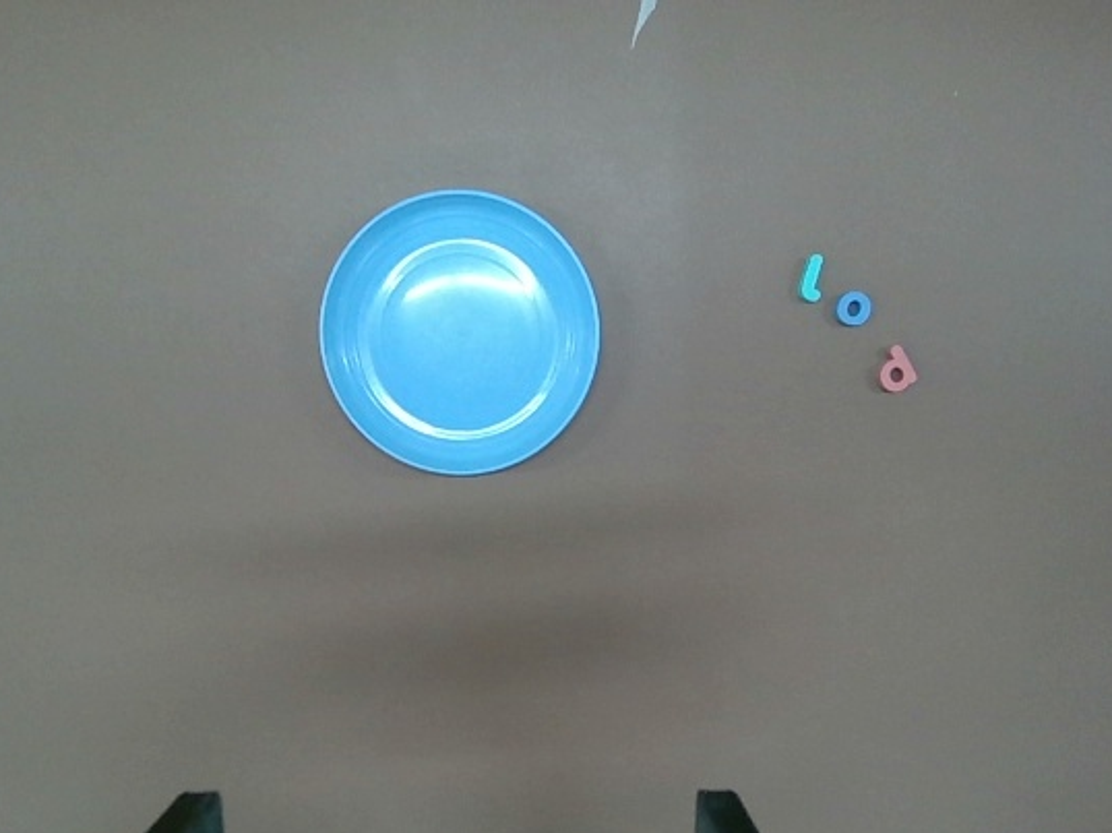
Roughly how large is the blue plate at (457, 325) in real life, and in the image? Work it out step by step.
Real span ≈ 19.9 cm
Edge pixels: (459, 191), (459, 474)
Span in pixels = 474 - 191 = 283 px
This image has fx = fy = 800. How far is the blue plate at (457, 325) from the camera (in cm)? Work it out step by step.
Depth = focal length · real span / span in pixels = 800 · 19.9 / 283 = 56.3 cm
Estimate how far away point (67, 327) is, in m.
0.583
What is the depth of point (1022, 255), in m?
0.590
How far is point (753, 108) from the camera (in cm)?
56.5
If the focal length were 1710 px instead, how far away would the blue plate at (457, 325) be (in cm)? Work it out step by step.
Depth = focal length · real span / span in pixels = 1710 · 19.9 / 283 = 120.2 cm
